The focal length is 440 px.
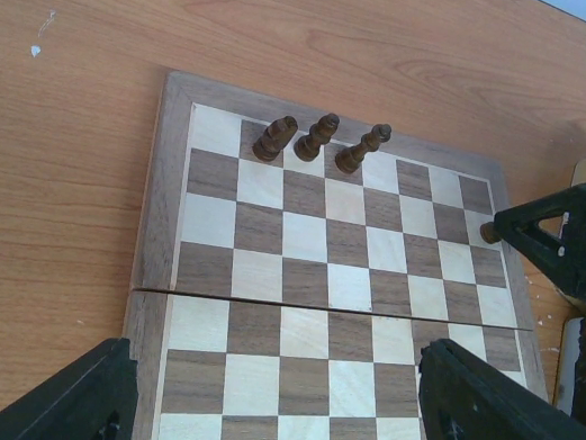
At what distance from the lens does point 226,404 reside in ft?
0.74

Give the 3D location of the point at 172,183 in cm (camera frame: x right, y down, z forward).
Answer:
(-7.0, -2.1, 25.2)

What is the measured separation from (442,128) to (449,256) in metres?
0.14

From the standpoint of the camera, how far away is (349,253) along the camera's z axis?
288 millimetres

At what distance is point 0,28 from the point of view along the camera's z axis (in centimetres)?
26.3

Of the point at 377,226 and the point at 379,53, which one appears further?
the point at 379,53

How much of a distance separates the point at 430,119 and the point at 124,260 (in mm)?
296

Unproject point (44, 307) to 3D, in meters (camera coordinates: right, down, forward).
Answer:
(-0.130, 0.046, 0.225)

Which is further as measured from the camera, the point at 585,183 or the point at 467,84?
the point at 467,84

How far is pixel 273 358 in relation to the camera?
0.799 feet

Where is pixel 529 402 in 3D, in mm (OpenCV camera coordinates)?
(35, 27, 67)

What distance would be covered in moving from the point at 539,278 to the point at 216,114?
314mm

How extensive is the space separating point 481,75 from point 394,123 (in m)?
0.15

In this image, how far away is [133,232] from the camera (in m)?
0.26

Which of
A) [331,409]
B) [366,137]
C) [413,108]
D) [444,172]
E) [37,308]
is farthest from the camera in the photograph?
[413,108]

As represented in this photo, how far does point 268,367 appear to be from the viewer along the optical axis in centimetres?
24.1

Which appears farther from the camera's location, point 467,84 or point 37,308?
point 467,84

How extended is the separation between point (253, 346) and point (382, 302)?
0.09 m

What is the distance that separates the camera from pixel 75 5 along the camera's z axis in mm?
291

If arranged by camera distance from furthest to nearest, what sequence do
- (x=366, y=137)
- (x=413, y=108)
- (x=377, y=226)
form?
(x=413, y=108) → (x=377, y=226) → (x=366, y=137)

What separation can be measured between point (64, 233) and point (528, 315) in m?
0.33

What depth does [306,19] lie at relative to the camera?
1.256 feet

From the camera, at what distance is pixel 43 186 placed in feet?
0.80
